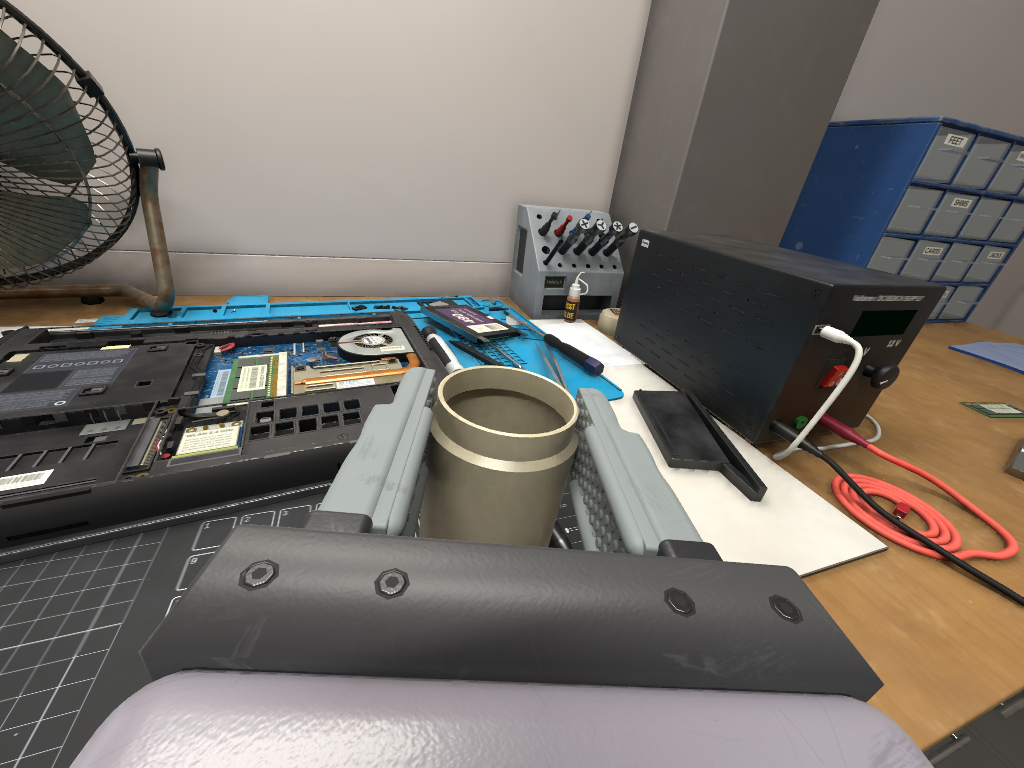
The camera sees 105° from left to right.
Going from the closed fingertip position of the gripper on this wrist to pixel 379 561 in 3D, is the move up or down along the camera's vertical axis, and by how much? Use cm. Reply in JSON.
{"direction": "down", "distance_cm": 1.6}

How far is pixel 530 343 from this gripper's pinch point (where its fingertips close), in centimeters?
30.7

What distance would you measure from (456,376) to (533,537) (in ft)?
0.208

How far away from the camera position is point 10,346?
0.279m

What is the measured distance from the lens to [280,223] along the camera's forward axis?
1.592ft

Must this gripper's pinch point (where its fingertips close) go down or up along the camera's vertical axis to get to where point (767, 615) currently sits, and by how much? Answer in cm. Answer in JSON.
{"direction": "down", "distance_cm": 2.6}

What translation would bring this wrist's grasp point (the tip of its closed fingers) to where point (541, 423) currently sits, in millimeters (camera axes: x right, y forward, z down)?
(16, 12, 6)

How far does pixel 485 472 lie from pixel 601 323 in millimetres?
441

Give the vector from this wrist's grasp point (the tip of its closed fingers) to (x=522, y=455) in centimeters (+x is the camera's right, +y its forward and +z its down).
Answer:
(0.7, -3.4, 1.2)

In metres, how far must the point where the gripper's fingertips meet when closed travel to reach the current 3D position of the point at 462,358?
0.255

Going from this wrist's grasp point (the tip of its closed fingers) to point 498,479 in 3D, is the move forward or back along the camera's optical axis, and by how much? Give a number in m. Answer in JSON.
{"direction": "back", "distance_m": 0.034}

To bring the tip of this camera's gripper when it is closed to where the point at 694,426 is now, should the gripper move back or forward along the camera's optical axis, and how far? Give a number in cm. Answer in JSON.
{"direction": "forward", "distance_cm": 16.8}

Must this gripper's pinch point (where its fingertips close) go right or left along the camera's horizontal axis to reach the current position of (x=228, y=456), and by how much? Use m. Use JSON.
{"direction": "left", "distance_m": 0.144}

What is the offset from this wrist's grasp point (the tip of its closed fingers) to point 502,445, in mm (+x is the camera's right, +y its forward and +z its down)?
(1, -36, 8)

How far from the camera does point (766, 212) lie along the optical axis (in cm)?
53.7

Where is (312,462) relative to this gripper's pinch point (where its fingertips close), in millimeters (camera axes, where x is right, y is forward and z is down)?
(-107, 65, 33)

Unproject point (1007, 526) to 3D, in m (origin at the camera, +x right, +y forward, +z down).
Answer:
(0.341, 0.272, 0.098)

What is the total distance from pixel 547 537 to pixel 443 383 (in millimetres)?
69

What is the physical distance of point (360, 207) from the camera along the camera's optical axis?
0.504m

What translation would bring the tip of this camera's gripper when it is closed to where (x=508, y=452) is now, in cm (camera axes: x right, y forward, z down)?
(0.2, -3.5, 1.0)
